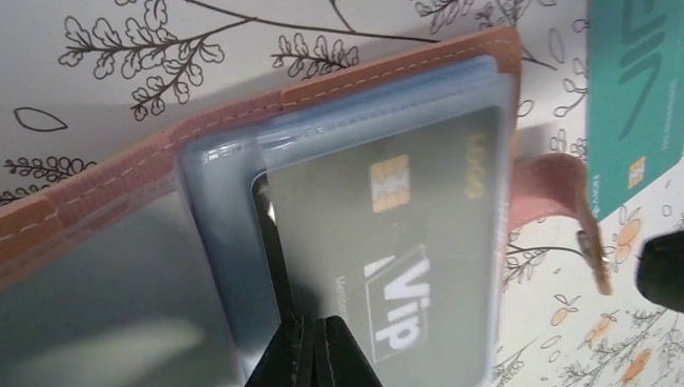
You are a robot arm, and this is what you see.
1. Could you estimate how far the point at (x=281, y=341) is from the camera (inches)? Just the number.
3.1
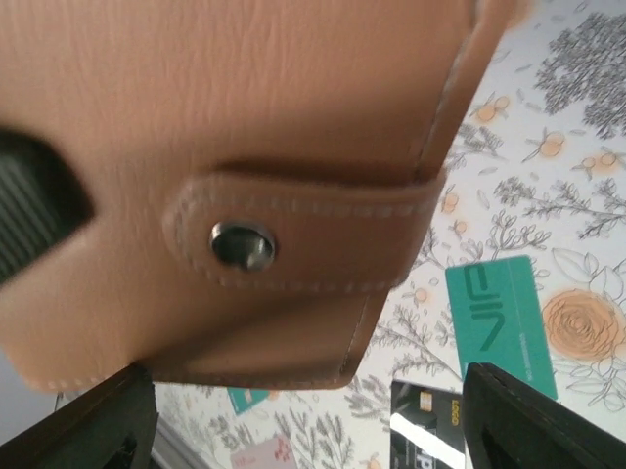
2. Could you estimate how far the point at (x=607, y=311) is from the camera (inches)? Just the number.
9.0
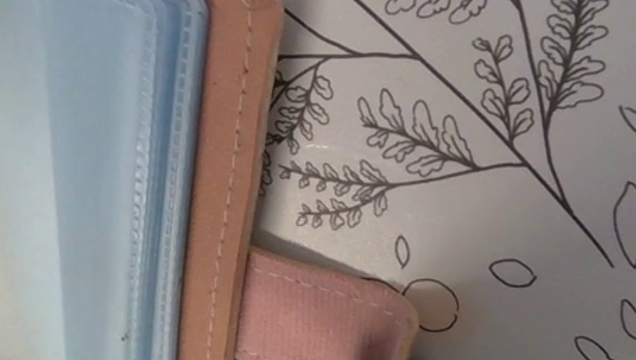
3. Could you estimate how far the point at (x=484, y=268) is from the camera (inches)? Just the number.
3.3
